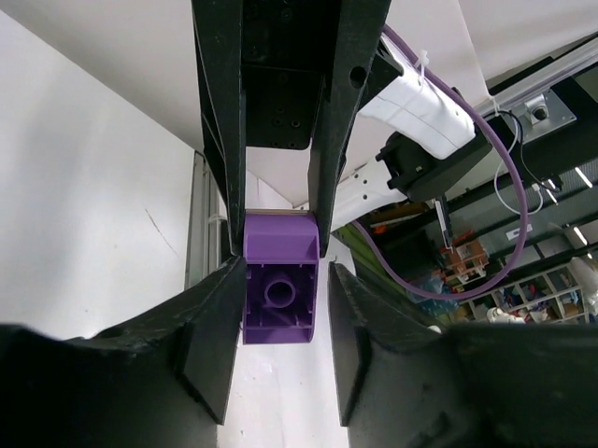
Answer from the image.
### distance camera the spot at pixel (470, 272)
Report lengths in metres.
That's 4.763 m.

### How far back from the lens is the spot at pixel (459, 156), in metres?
0.443 m, roughly.

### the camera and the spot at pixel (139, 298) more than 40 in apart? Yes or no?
No

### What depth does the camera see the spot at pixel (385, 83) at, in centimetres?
30.7 cm.

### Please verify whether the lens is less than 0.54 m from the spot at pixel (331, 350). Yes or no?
No

